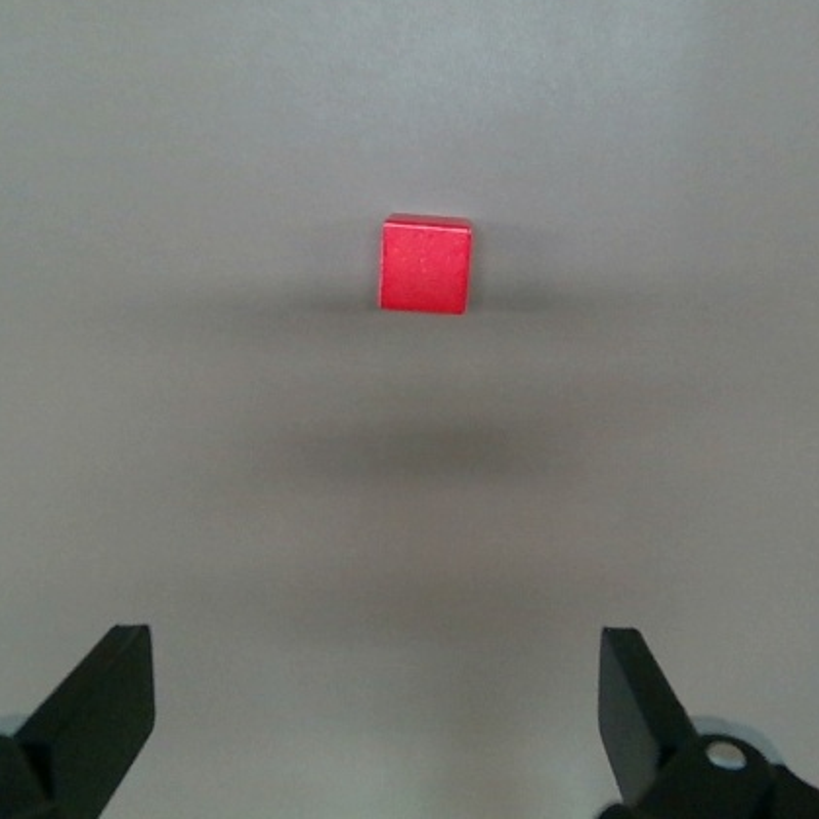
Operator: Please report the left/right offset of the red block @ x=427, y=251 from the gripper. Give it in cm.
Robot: 1.0cm right
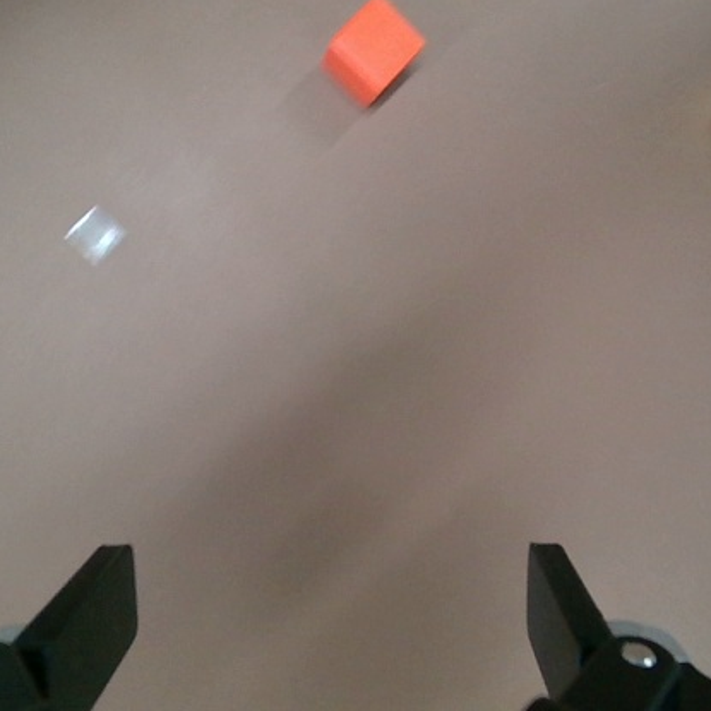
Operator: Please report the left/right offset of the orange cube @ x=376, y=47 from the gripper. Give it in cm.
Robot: 1.0cm right
